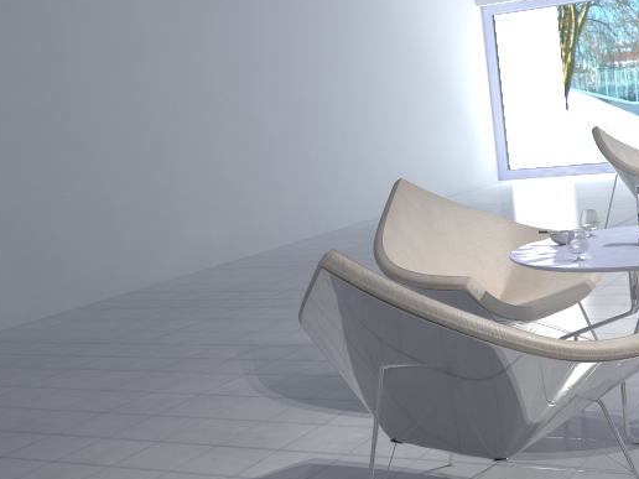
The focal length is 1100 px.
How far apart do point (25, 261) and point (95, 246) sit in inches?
23.2

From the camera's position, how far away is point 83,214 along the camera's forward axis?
710 centimetres

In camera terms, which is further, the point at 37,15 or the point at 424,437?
the point at 37,15

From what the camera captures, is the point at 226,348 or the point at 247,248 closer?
the point at 226,348

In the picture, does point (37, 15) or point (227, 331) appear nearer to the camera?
point (227, 331)

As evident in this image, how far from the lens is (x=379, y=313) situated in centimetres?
239

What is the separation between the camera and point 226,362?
493cm

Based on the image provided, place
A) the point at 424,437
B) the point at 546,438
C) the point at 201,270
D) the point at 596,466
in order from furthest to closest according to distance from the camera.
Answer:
the point at 201,270 → the point at 546,438 → the point at 596,466 → the point at 424,437

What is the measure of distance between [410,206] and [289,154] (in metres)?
4.86

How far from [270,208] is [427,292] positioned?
5.18 metres

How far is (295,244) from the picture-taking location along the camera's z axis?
8.90m

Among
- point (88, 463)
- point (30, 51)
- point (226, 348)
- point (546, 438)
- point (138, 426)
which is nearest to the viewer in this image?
point (546, 438)

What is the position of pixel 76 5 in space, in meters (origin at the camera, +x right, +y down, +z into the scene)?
(-1.55, -1.50, 7.11)

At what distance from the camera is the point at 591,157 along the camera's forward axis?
536 inches

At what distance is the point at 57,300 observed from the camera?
690 cm

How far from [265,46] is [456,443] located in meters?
6.60

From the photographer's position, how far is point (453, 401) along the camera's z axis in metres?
2.48

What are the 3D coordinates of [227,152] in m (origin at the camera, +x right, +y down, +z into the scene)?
(-0.69, -0.66, 8.35)

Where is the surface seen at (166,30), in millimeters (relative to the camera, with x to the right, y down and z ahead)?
(-1077, -1480, 7820)

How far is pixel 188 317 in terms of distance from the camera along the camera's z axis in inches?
243

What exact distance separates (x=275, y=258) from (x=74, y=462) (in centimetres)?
456

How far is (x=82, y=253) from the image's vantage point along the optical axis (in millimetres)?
7085

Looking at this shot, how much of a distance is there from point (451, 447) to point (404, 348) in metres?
0.34
